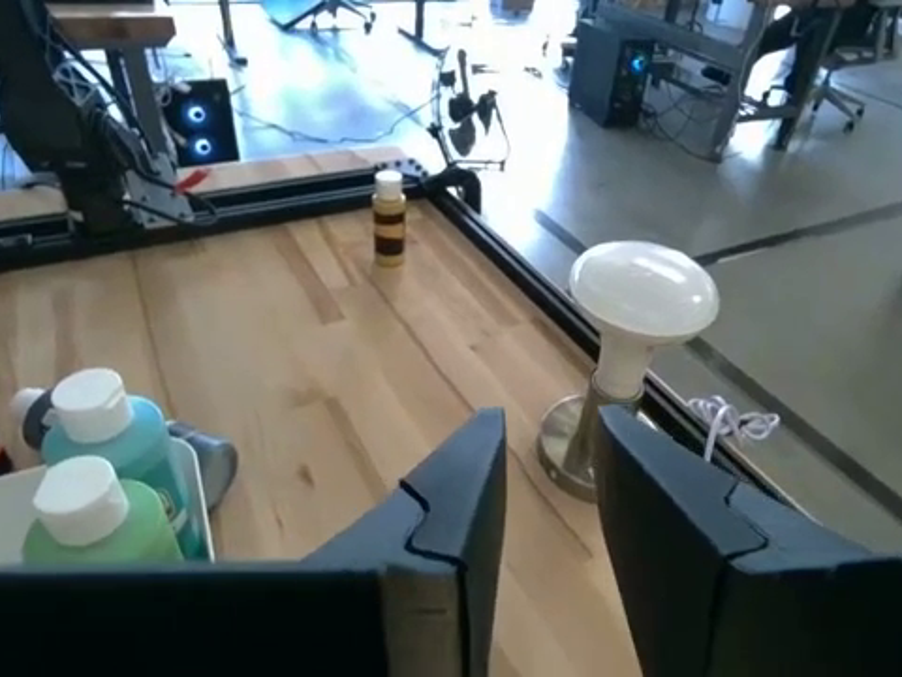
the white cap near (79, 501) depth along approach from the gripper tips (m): 0.092
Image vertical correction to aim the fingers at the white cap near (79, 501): down
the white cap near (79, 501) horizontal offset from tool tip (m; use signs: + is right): -0.167
